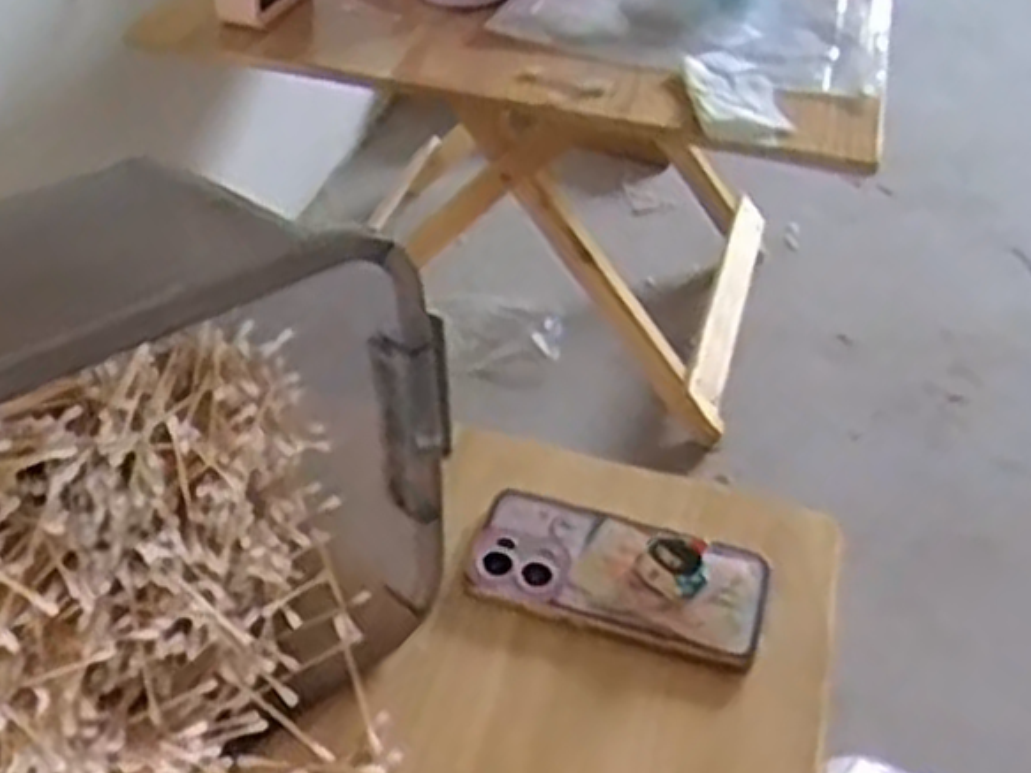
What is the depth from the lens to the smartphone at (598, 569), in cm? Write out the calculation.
Edges: (473, 535), (763, 618)
Physical size parallel to the image plane ≈ 17.0 cm
Size in the image = sqrt((763 - 473)^2 + (618 - 535)^2) = 302 px
Focal length ≈ 1250 px
Depth = focal length * physical size / size in the image = 1250 * 17.0 / 302 = 70.4 cm
